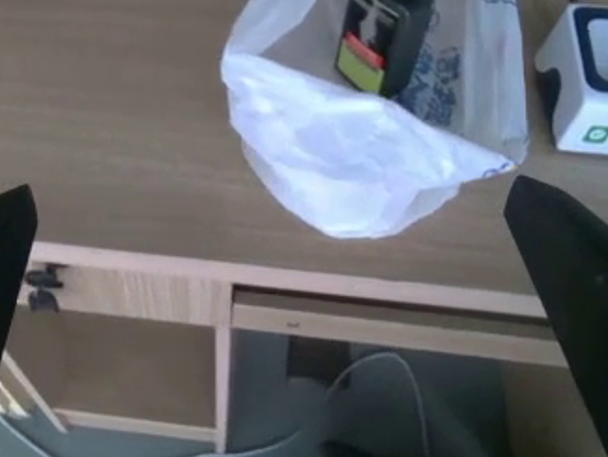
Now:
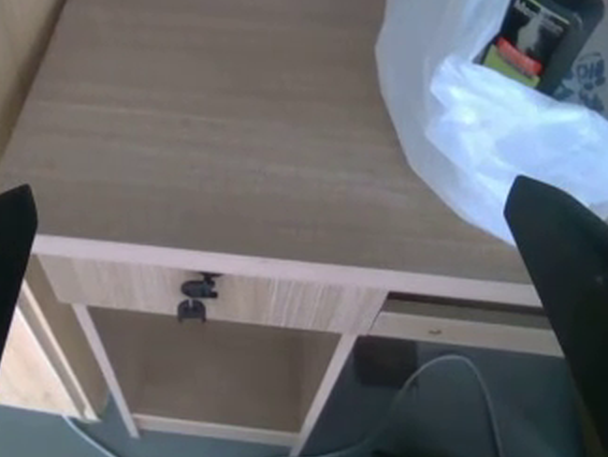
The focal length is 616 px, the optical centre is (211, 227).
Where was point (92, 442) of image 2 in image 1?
[22, 438]
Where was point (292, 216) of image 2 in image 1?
[127, 206]
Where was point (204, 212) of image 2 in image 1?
[40, 203]
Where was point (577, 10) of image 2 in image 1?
[404, 3]
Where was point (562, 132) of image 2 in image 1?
[355, 121]
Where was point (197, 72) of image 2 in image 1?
[59, 66]
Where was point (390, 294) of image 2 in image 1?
[234, 287]
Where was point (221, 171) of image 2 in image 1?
[64, 163]
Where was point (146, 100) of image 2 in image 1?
[4, 93]
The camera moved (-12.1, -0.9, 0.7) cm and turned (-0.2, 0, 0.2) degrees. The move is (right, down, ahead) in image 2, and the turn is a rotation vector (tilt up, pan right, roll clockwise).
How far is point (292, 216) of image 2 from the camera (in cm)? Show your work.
In image 1: (127, 206)
Lens distortion: small
Without the rotation = (127, 206) rotated by (0.2, 0, -0.2) degrees = (127, 204)
Parallax in x = 127 - 292 = -165 px
Pixels from centre = 127 - 211 = -84 px
Depth = (focal length × move right - pixels from centre × move ahead) / parallax = (616 × (-12.1) - (-84) × 0.7) / (-165) = (-7453.6 - (-58.8)) / (-165) = -7394.8 / (-165) = 44.8 cm
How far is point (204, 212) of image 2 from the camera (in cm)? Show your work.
In image 1: (40, 203)
Lens distortion: small
Without the rotation = (40, 203) rotated by (0.2, 0, -0.2) degrees = (40, 201)
Parallax in x = 40 - 204 = -164 px
Pixels from centre = 40 - 211 = -171 px
Depth = (focal length × move right - pixels from centre × move ahead) / parallax = (616 × (-12.1) - (-171) × 0.7) / (-164) = (-7453.6 - (-119.7)) / (-164) = -7333.9 / (-164) = 44.7 cm
